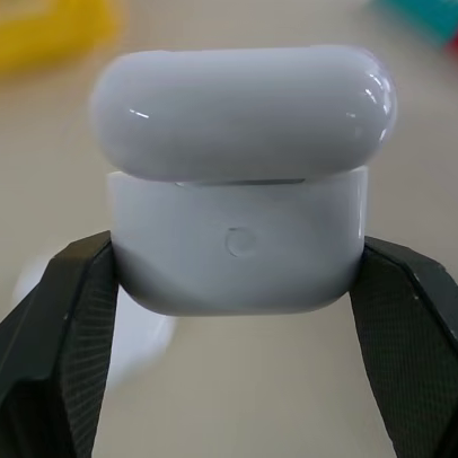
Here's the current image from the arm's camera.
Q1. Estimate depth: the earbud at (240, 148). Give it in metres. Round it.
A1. 0.07 m

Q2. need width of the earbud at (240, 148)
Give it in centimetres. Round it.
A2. 5 cm

